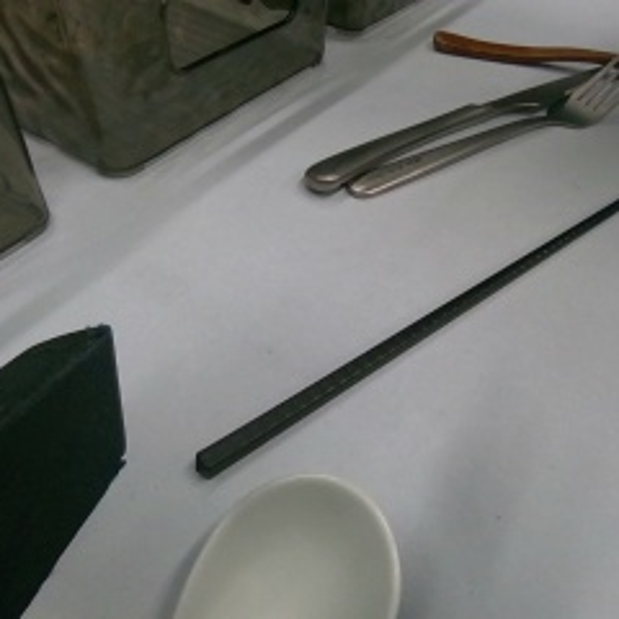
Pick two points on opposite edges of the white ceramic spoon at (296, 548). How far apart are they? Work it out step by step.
Actual size: about 4.1 cm
Edge pixels: (205, 548), (395, 548)
Apparent size = 395 - 205 = 190 px
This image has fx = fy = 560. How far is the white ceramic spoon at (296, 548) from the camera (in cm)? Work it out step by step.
Depth = focal length * actual size / apparent size = 560 * 4.1 / 190 = 12.1 cm
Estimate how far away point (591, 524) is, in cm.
14.6
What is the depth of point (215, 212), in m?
0.21
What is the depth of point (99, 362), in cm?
7.8
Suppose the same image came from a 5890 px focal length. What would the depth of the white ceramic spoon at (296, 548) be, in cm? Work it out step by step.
Depth = focal length * actual size / apparent size = 5890 * 4.1 / 190 = 127.1 cm
